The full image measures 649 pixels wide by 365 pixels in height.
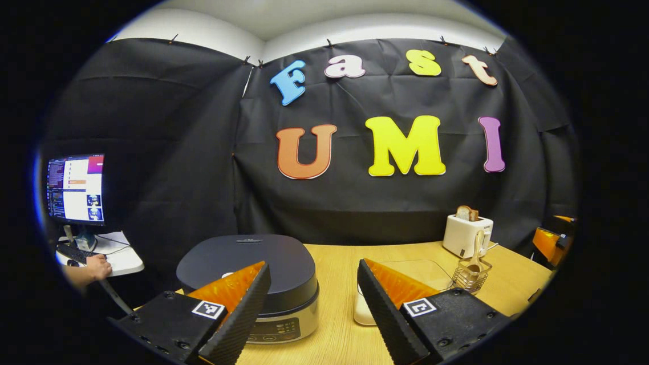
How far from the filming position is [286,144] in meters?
0.855

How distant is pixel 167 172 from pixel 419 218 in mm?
1147

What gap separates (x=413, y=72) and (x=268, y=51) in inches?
41.94

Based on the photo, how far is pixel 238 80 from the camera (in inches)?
35.93

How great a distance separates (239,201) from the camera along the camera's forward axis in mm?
888

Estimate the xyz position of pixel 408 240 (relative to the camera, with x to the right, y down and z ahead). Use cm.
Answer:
(36.7, 28.6, 69.9)

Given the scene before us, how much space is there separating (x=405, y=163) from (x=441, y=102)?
385 mm

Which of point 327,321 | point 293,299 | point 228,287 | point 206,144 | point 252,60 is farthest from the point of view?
point 252,60

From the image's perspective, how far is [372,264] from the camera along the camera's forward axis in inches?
5.14

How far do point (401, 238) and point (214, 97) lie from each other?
1.268 m

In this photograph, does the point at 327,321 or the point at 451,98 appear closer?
the point at 327,321

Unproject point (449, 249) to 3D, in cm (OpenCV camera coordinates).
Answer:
(49.4, 29.3, 55.0)

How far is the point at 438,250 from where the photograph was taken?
579mm

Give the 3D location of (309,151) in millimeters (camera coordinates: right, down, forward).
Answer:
(-68, -158, 814)

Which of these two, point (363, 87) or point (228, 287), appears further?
point (363, 87)

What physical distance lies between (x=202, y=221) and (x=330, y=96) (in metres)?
0.951

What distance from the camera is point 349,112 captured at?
764mm

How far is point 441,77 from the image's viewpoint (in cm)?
61.0

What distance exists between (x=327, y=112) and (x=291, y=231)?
0.661 metres

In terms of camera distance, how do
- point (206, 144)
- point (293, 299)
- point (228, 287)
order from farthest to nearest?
point (206, 144), point (293, 299), point (228, 287)

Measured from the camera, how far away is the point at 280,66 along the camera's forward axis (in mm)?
935

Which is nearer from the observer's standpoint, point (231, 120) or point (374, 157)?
point (374, 157)

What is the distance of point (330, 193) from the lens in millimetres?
765
